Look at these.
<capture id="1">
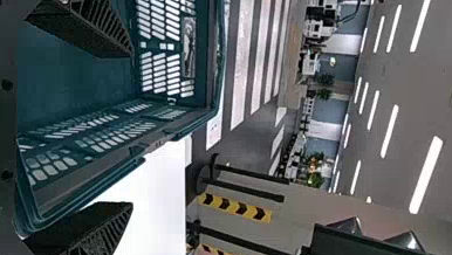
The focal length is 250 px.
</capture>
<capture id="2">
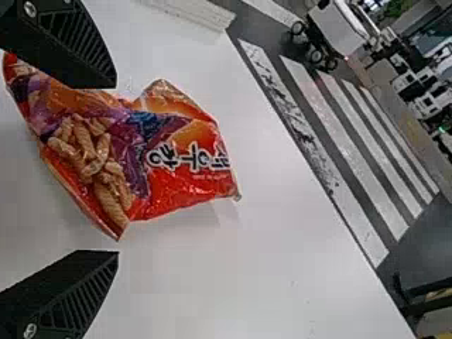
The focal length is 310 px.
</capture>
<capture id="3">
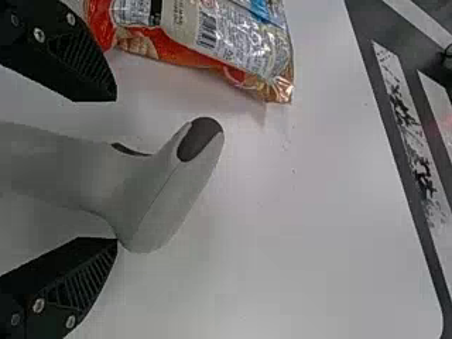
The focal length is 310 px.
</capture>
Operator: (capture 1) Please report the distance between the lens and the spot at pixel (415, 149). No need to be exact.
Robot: The scene depth at the spot at pixel (415, 149) is 4.1 m.
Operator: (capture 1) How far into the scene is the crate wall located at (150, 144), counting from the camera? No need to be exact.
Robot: In camera coordinates, the crate wall located at (150, 144) has a depth of 0.3 m.
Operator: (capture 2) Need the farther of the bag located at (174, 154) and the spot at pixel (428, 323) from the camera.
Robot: Seen from the camera, of the bag located at (174, 154) and the spot at pixel (428, 323) the further one is the spot at pixel (428, 323).
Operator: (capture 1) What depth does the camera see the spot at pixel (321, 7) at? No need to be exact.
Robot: The distance from the camera to the spot at pixel (321, 7) is 8.0 m.
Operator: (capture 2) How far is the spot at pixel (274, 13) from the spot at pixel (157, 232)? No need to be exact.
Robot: The vector from the spot at pixel (274, 13) to the spot at pixel (157, 232) has a length of 4.6 m.
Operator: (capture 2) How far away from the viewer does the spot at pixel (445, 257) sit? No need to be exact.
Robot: The spot at pixel (445, 257) lies at roughly 3.4 m from the camera.
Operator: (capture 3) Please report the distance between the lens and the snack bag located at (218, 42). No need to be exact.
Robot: From where the picture was taken, the snack bag located at (218, 42) is about 0.3 m away.
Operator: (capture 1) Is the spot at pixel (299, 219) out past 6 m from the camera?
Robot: No.
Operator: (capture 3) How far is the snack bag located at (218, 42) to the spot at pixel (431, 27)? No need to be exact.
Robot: Straight-line distance, the snack bag located at (218, 42) to the spot at pixel (431, 27): 4.9 m.
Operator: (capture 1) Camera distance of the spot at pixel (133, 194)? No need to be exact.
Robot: From where the picture was taken, the spot at pixel (133, 194) is about 0.5 m away.
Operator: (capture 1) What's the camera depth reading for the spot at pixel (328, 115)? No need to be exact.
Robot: The spot at pixel (328, 115) is at a depth of 13.7 m.
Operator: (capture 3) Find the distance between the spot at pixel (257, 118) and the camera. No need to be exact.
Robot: Seen from the camera, the spot at pixel (257, 118) lies at a depth of 0.3 m.
